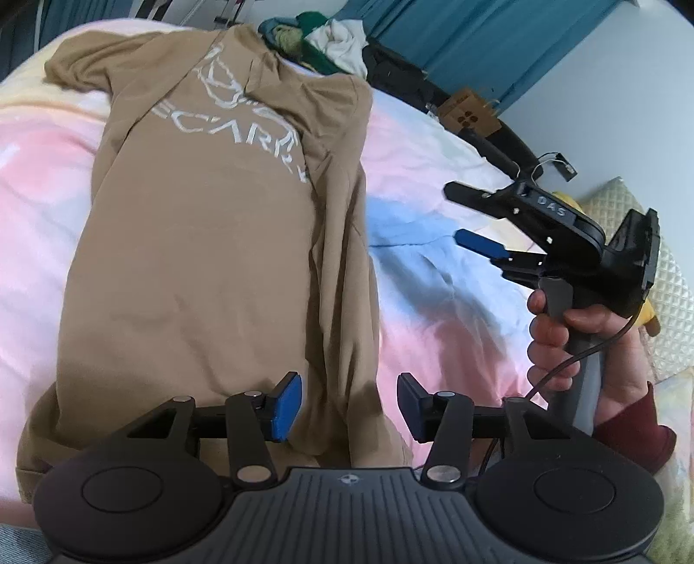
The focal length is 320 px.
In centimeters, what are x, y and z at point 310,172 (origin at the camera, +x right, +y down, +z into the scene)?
(-4.1, -13.2, 31.4)

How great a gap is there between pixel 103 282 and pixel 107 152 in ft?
0.388

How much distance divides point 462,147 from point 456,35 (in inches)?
53.93

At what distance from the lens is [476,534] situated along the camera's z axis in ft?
0.137

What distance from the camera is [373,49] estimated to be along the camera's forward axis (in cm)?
106.7

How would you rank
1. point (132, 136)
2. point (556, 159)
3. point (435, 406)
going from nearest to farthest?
point (435, 406)
point (132, 136)
point (556, 159)

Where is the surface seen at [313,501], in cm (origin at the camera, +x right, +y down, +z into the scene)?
(-0.7, 3.8, 5.2)

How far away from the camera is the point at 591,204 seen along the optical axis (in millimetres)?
1252

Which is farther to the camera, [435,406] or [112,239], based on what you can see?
[112,239]

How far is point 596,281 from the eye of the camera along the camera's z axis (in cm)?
19.5

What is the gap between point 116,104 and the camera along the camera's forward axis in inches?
7.82

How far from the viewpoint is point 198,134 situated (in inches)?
9.78

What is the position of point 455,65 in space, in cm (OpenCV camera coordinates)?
(64.6, -144.0, 151.6)

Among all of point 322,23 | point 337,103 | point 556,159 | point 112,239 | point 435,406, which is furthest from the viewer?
point 556,159

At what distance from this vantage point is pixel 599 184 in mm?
1306

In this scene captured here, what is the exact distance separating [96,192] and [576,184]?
6.654 feet

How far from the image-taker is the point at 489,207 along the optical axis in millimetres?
230

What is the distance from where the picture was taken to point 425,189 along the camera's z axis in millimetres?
409

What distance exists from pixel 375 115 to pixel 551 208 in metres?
0.386

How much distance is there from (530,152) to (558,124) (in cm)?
33.7

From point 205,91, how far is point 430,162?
36.1 cm

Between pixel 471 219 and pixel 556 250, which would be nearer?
pixel 556 250

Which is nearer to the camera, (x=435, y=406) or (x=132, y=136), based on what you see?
(x=435, y=406)
